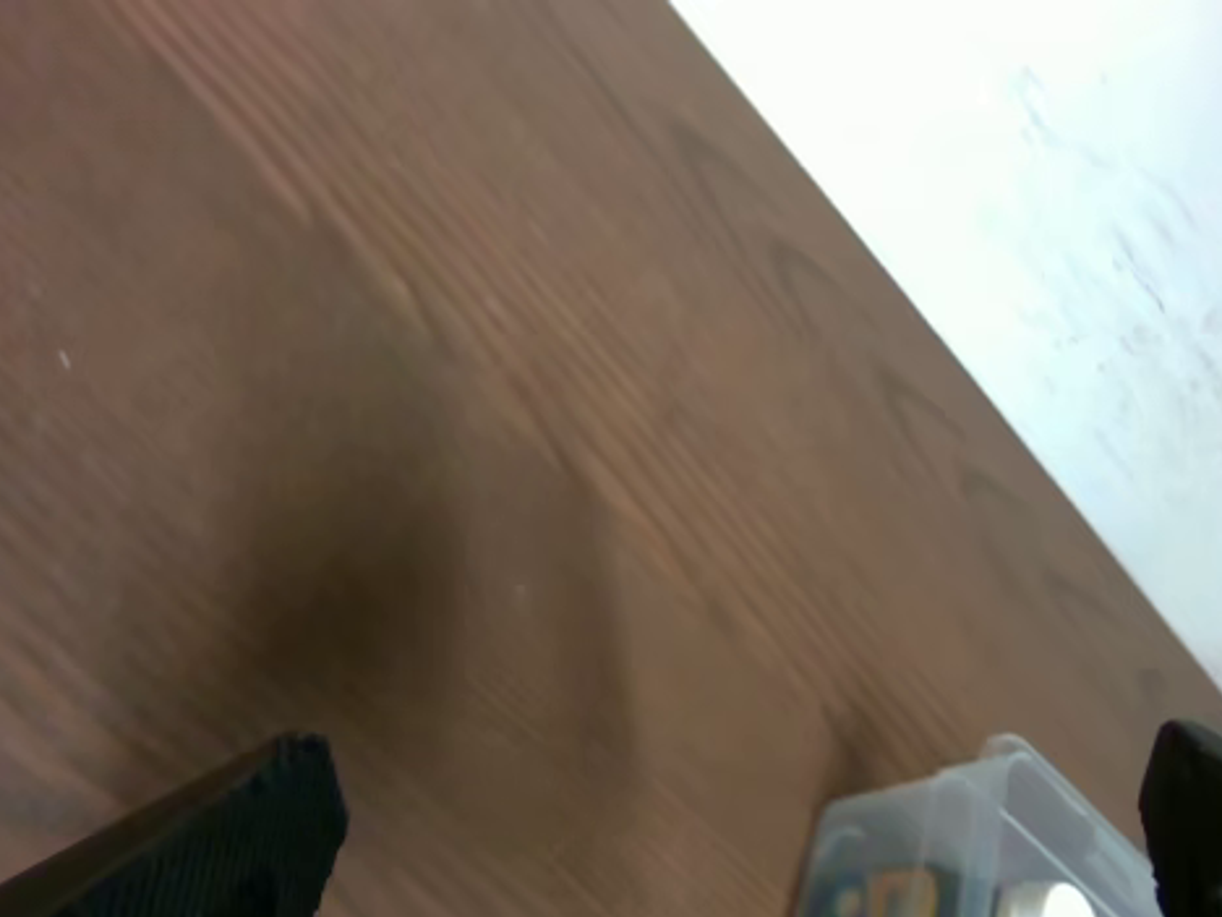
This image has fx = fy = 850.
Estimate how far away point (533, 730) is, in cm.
30.2
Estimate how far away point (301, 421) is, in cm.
28.8
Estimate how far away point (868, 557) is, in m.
0.474
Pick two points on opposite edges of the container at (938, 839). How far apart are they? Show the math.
Actual span ≈ 12.6 cm
Edges: (815, 837), (1121, 837)
Apparent span = 1121 - 815 = 306 px
